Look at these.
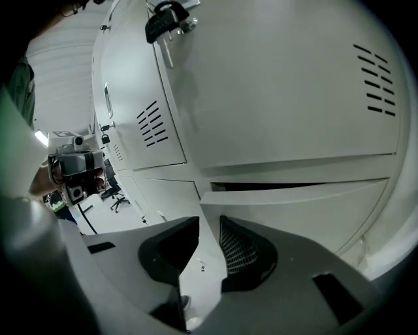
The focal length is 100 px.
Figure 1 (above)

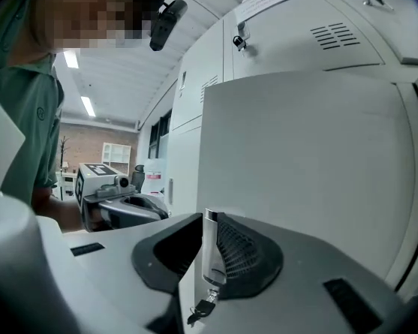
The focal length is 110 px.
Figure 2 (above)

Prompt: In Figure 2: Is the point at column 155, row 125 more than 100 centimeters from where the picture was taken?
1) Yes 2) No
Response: 1

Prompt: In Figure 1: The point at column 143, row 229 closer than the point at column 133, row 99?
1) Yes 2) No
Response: 1

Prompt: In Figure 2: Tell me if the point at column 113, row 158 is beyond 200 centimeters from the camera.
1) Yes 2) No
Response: 1

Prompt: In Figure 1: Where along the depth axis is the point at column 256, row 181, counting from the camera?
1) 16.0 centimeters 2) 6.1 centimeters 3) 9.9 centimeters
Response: 3

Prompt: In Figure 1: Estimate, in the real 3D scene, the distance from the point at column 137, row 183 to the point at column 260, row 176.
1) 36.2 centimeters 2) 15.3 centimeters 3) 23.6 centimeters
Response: 1

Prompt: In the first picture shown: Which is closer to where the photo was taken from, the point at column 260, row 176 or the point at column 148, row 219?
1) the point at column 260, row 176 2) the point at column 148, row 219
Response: 1

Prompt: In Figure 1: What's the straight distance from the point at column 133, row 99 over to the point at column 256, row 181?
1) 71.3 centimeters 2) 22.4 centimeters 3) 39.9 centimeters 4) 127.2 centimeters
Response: 2

